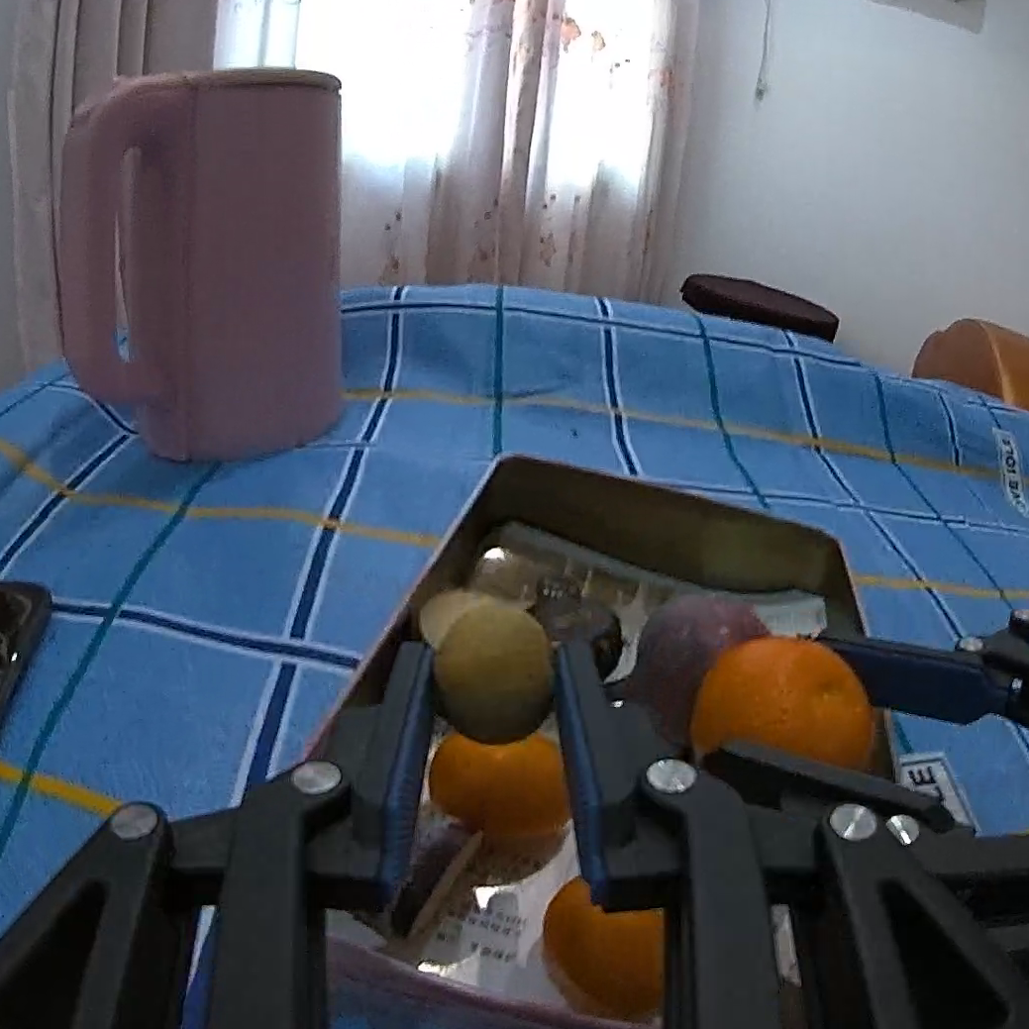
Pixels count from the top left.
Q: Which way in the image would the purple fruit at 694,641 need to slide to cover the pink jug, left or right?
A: left
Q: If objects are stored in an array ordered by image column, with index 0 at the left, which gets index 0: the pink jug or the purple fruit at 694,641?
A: the pink jug
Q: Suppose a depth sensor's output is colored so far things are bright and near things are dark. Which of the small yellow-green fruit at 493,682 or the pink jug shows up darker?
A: the small yellow-green fruit
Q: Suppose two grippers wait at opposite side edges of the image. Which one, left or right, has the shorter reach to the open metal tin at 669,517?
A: right
